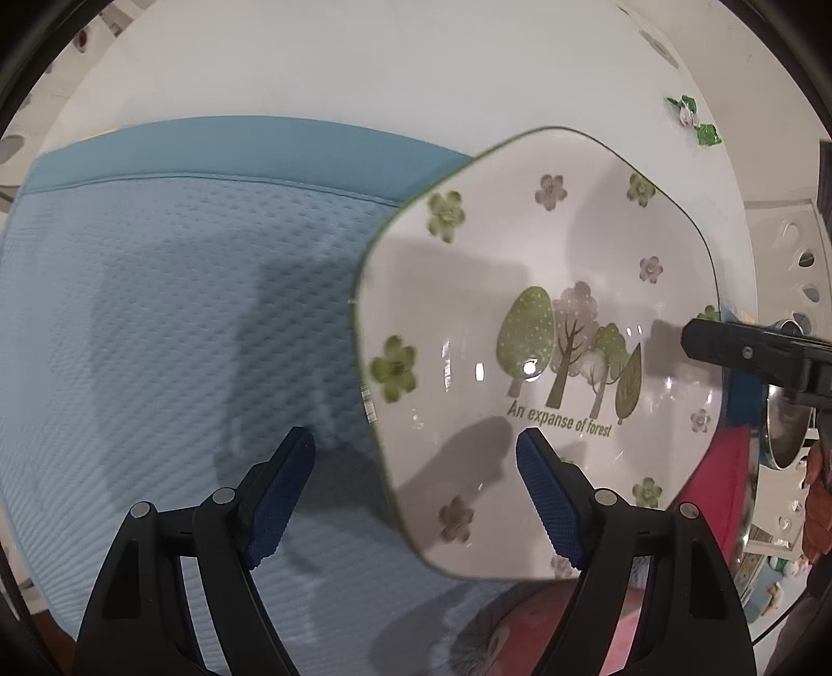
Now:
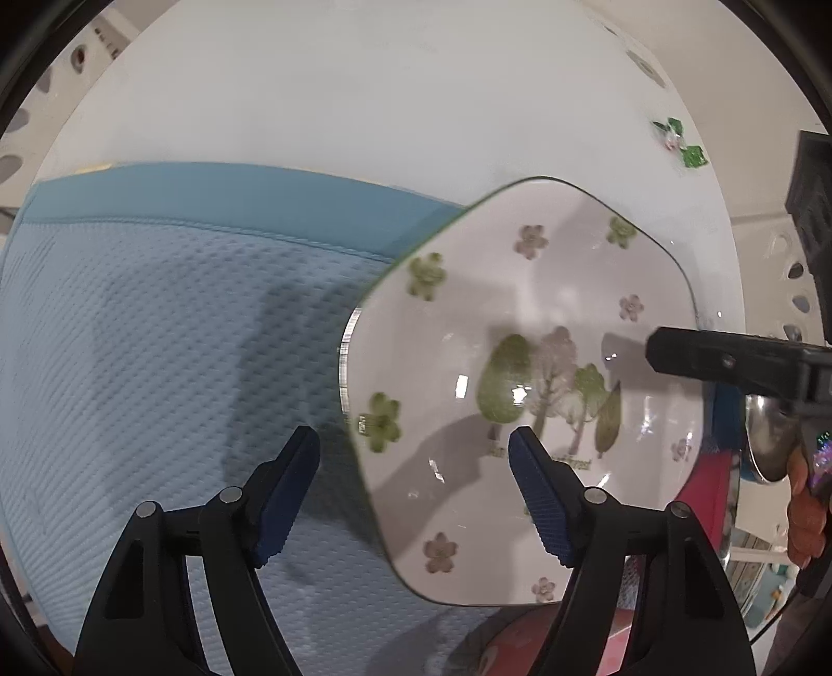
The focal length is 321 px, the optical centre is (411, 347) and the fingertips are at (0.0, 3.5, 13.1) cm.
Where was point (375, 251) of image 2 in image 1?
[390, 197]
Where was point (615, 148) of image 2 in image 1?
[632, 121]
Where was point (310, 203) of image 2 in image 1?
[323, 147]
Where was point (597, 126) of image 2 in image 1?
[613, 97]
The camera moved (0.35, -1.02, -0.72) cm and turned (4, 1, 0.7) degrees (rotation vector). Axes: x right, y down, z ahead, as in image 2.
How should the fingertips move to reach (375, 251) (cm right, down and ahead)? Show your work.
In image 1: (390, 197)
Lens distortion: too large to triangulate
Depth by eye ≈ 11.9 cm
Right of the camera ≈ -1.4 cm
Down from the camera ≈ -3.7 cm
From the fingertips = (right, down, depth) − fingertips = (-1.4, -3.7, 11.9) − (0.0, 3.5, 13.1) = (-1.4, -7.2, -1.2) cm
Between the fingers? no
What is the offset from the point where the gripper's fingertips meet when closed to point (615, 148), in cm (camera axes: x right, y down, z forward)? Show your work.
In image 1: (632, 121)
Lens distortion: too large to triangulate
Depth by eye ≈ 17.0 cm
Right of the camera ≈ 15.4 cm
Down from the camera ≈ -15.0 cm
From the fingertips = (right, down, depth) − fingertips = (15.4, -15.0, 17.0) − (0.0, 3.5, 13.1) = (15.4, -18.5, 3.9) cm
Between the fingers? no
